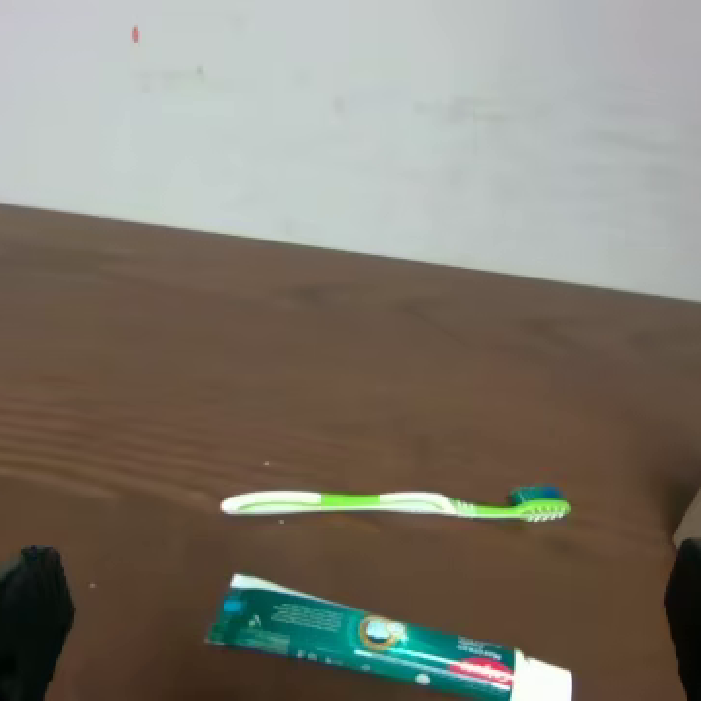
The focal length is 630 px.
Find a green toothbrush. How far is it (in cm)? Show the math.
Location: (540, 505)
Endpoints: (222, 504), (567, 504)
Span in pixels = 567 - 222 = 345 px
Physical span ≈ 18.8 cm
Distance = focal length · physical span / span in pixels = 630 · 18.8 / 345 = 34.3 cm
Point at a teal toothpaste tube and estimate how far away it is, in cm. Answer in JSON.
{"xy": [281, 622], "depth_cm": 26.0}
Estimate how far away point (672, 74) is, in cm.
51.6
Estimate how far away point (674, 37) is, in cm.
50.2
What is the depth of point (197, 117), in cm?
55.0
